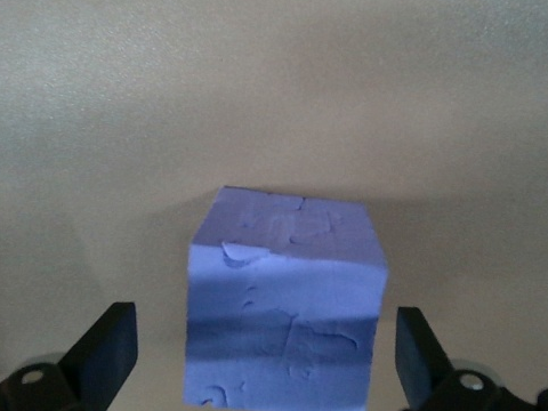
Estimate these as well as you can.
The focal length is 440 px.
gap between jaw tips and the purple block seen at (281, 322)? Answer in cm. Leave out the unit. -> 3.0
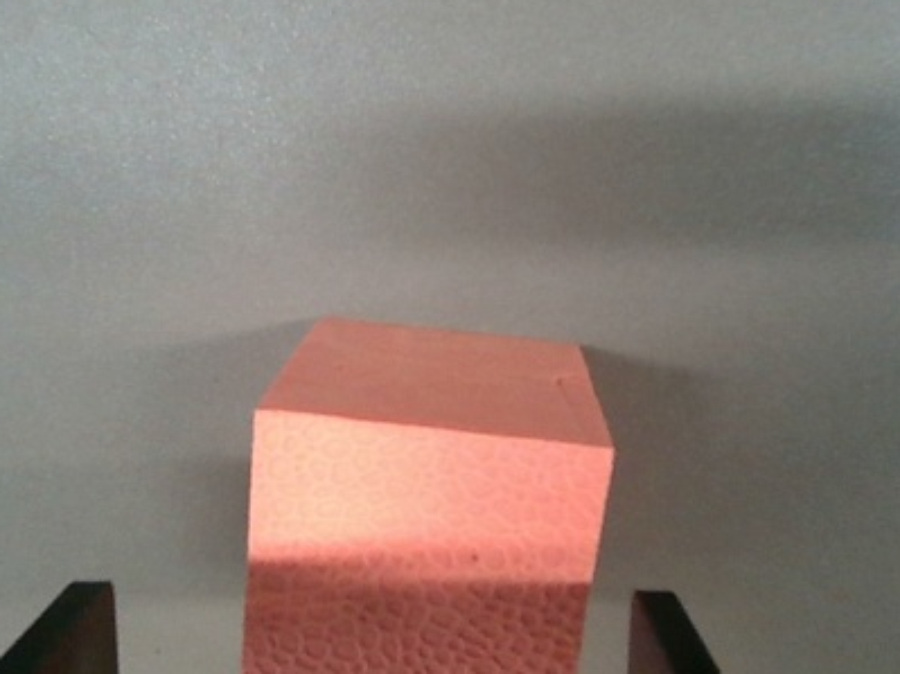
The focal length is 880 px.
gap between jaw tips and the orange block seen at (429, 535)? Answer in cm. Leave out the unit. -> 3.2
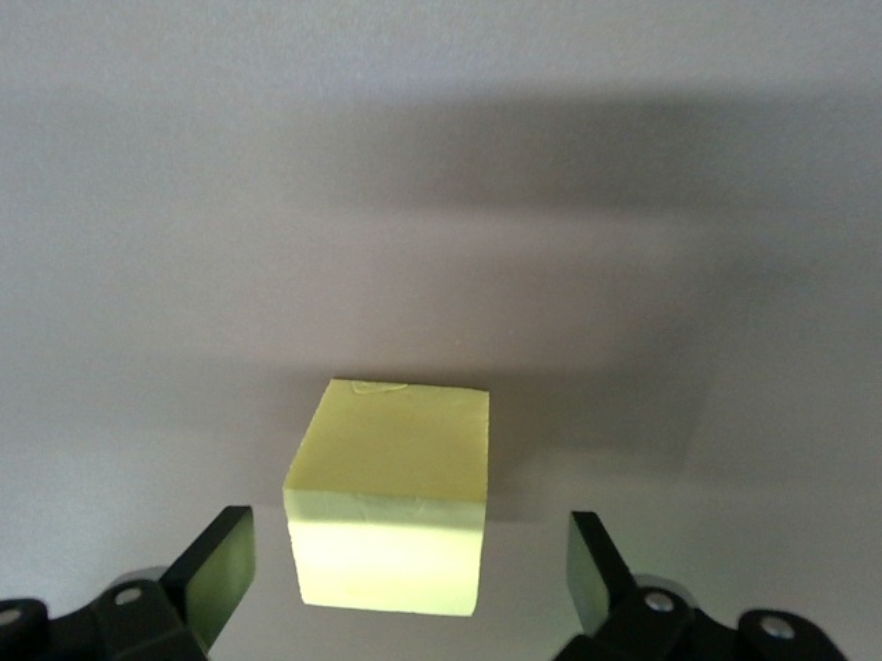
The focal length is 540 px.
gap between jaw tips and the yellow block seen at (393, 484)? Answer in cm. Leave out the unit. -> 1.9
